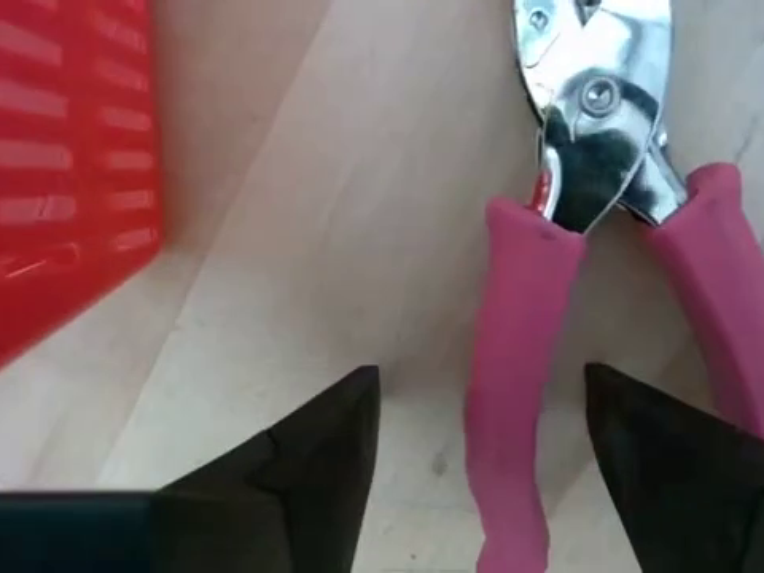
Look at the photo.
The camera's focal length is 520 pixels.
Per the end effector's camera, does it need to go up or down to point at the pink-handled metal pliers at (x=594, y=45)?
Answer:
up
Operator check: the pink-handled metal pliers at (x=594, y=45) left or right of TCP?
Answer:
right
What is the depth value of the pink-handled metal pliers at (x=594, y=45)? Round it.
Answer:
roughly 7 centimeters
